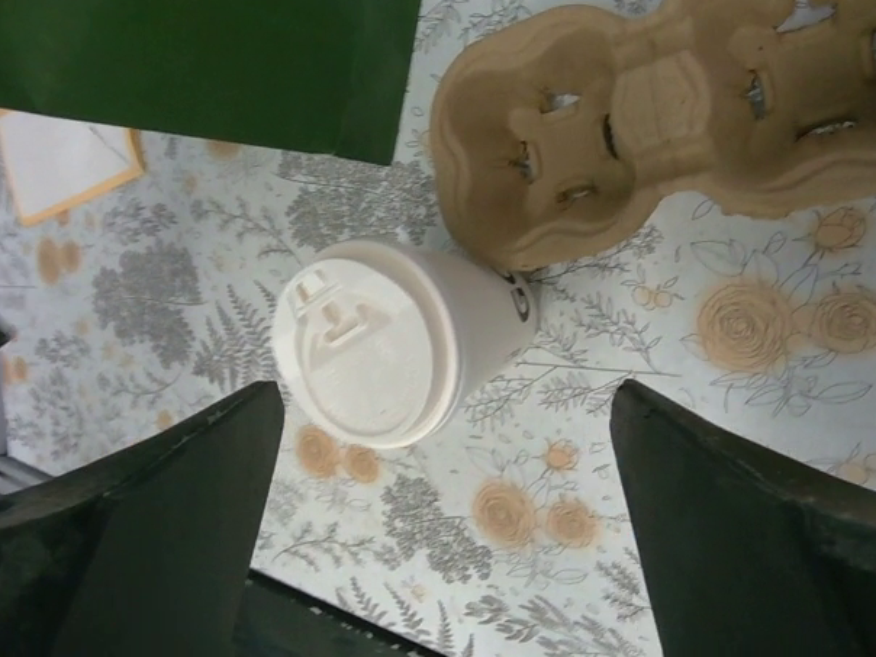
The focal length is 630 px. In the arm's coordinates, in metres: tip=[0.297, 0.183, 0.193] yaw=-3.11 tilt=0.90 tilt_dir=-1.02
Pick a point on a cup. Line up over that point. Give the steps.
Cup: at (403, 322)
Going straight down, the gripper lands at: (651, 310)
Gap right in the picture ≈ -0.062 m
Gap up in the picture ≈ 0.005 m
Picture right, in the arm's axes = (cos(yaw), sin(yaw)) = (cos(-3.11), sin(-3.11)) = (-1.000, -0.032)
Picture up, in the arm's axes = (-sin(yaw), cos(yaw)) = (0.032, -1.000)
Move = gap right × picture right + gap up × picture up = -0.062 × (-1.000, -0.032) + 0.005 × (0.032, -1.000) = (0.062, -0.003) m
Target = tip + move = (0.297, 0.183) + (0.062, -0.003) = (0.359, 0.180) m
Length of the move = √(0.062² + (-0.003)²) = 0.062 m
Lined up already (within 0.02 m)? 0.062 ≥ 0.02, so no
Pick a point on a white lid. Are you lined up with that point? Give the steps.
White lid: at (357, 356)
Going straight down, the gripper lands at: (651, 310)
Gap right in the picture ≈ -0.085 m
Gap up in the picture ≈ -0.010 m
Picture right, in the arm's axes = (cos(yaw), sin(yaw)) = (cos(-3.11), sin(-3.11)) = (-1.000, -0.032)
Picture up, in the arm's axes = (-sin(yaw), cos(yaw)) = (0.032, -1.000)
Move = gap right × picture right + gap up × picture up = -0.085 × (-1.000, -0.032) + (-0.010) × (0.032, -1.000) = (0.085, 0.013) m
Target = tip + move = (0.297, 0.183) + (0.085, 0.013) = (0.382, 0.196) m
Length of the move = √(0.085² + 0.013²) = 0.086 m
Lined up (within 0.02 m)? 0.086 ≥ 0.02, so no
